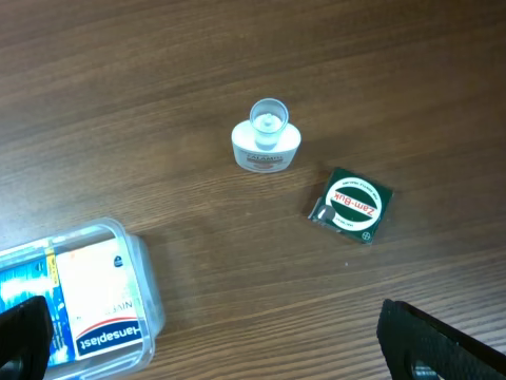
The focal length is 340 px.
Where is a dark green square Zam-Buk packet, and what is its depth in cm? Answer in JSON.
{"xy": [349, 210], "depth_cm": 35.7}
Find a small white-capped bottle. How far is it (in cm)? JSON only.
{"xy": [265, 136], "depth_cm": 28.5}
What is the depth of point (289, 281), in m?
0.376
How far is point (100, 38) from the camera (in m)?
0.450
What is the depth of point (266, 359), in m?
0.364
